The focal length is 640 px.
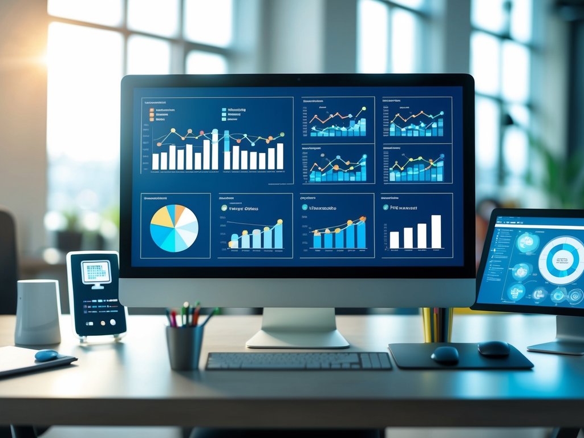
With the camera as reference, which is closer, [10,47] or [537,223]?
[537,223]

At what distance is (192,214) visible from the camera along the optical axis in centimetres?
131

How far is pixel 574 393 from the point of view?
97cm

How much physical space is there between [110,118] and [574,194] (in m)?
4.37

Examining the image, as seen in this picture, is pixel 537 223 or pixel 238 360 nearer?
pixel 238 360

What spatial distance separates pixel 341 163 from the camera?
132 cm

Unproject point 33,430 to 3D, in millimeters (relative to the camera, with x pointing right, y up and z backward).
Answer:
(-461, -379, -1145)

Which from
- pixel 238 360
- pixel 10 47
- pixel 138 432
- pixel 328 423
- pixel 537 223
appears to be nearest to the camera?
pixel 328 423

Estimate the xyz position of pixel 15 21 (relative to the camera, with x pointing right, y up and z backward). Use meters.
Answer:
(-1.48, 1.06, -3.43)

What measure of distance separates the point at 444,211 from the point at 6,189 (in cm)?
285

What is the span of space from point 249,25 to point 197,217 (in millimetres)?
3892

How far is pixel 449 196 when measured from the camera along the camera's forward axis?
51.8 inches

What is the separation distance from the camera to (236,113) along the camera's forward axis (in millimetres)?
1327

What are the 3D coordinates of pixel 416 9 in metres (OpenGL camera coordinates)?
(1.14, 1.91, -5.88)

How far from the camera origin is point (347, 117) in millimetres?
1322

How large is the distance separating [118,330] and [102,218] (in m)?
2.78

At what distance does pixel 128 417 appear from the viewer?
94 cm

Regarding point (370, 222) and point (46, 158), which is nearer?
point (370, 222)

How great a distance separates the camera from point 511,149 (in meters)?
7.01

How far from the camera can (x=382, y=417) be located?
94cm

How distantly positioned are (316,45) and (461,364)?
12.6 ft

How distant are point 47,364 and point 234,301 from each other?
14.4 inches

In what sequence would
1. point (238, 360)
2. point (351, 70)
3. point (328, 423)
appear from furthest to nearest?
point (351, 70) > point (238, 360) > point (328, 423)
